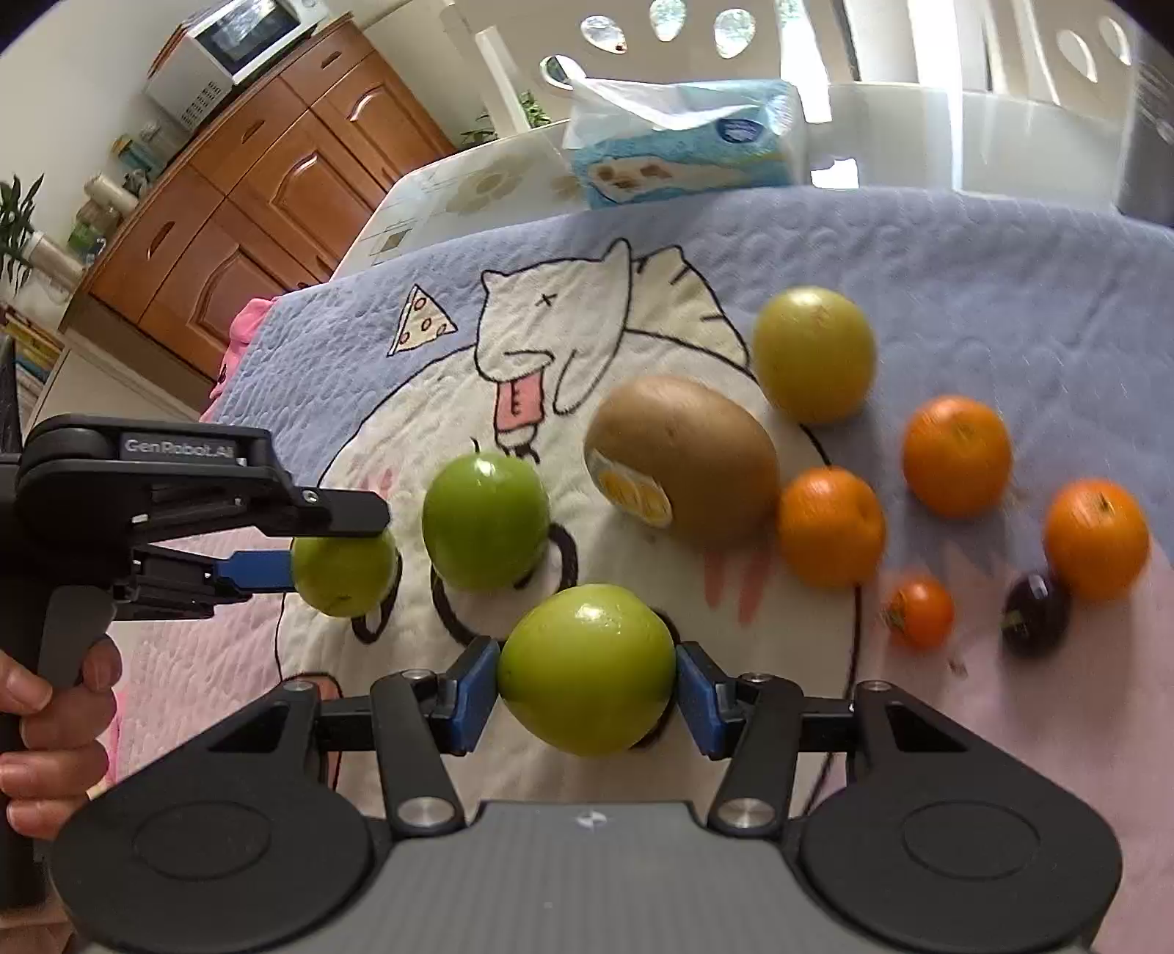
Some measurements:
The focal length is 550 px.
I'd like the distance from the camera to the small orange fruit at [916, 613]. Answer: It's 137mm away.
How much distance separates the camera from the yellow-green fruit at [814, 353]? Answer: It's about 163mm away.
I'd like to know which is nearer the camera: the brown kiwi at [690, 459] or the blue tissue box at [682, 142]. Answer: The brown kiwi.
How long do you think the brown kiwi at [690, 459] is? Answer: Around 65mm long.
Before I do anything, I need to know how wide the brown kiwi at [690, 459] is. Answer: I'd say 46mm.
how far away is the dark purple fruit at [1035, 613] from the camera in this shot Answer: About 119mm from the camera.
